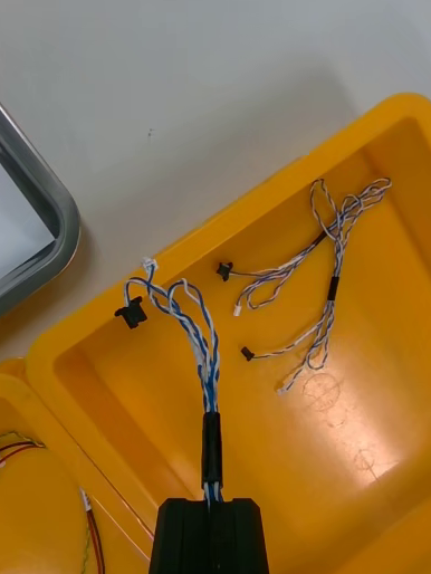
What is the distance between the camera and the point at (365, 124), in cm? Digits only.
27.6

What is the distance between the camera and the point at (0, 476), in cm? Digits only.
32.0

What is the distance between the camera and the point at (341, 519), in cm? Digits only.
37.9

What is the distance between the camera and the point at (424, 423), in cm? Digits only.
38.3

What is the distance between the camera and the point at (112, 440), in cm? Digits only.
27.7

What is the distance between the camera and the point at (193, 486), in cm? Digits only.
35.0

